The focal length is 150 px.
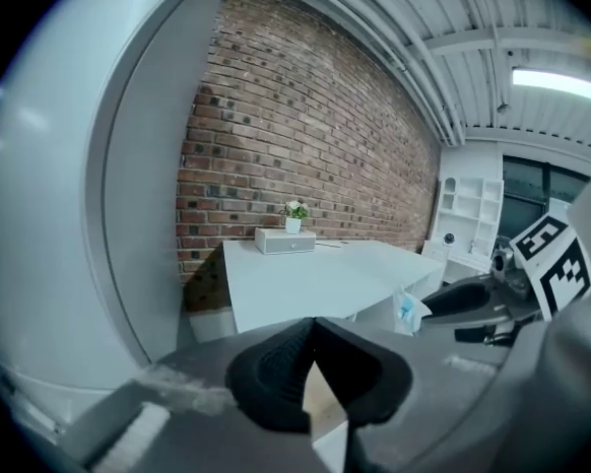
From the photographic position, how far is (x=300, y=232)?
688 mm

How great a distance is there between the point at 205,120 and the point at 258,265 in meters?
0.65

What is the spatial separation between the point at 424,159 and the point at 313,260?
2.22 m

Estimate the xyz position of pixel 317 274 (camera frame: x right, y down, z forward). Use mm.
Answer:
(67, 120, 466)

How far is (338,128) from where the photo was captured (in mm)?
827

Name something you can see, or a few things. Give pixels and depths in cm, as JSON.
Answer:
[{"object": "wad", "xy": [408, 308], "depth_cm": 13.2}]

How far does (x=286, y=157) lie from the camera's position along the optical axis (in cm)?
73.6

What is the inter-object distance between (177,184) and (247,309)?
23.55 inches

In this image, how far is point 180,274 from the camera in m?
0.63

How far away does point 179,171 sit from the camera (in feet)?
1.75

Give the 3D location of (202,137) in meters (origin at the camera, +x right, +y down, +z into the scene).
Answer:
(-0.400, -0.416, 0.538)

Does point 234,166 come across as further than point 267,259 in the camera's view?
Yes

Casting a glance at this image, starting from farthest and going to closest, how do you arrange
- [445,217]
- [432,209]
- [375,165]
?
1. [432,209]
2. [445,217]
3. [375,165]

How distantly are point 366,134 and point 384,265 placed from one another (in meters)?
0.96

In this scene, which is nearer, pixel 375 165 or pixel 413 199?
pixel 375 165

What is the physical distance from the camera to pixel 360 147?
0.95 m

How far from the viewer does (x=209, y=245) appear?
2.193 ft

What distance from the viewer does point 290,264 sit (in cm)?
51.9
